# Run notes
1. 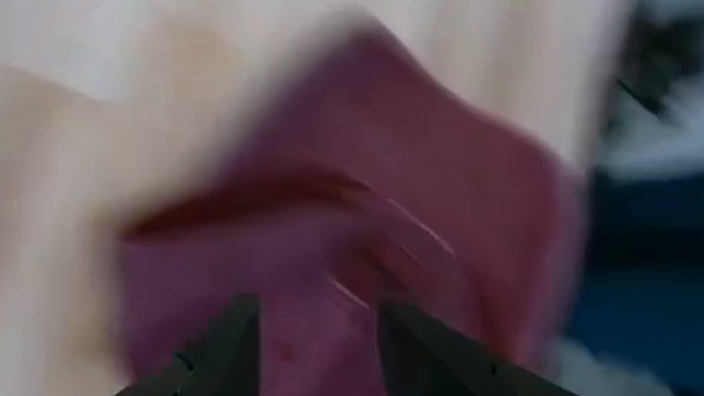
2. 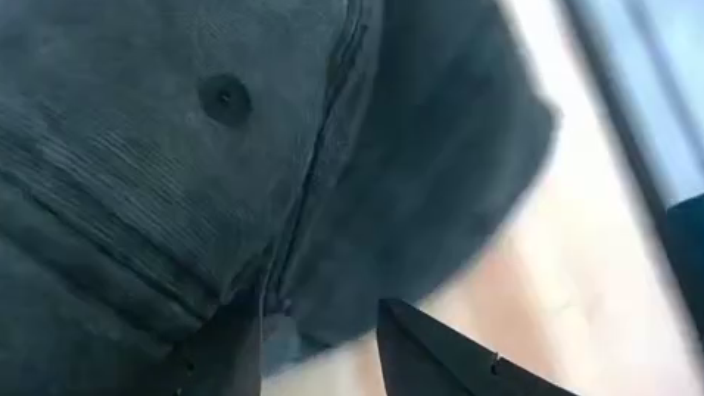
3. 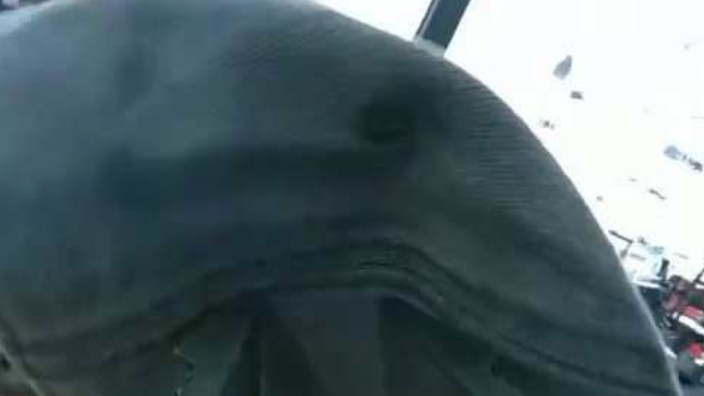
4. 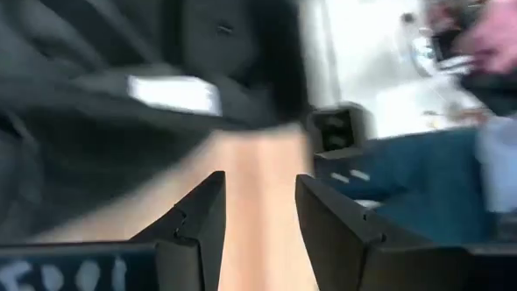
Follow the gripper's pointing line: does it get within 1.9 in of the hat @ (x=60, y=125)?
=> nope
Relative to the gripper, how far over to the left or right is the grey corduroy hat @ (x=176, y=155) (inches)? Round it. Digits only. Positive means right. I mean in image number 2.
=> -1
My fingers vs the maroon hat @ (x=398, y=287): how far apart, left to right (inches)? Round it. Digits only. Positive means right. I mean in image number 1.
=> 2
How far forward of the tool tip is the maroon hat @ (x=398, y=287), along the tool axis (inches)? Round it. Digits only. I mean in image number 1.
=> 5
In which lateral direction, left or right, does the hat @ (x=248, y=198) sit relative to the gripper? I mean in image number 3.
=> left
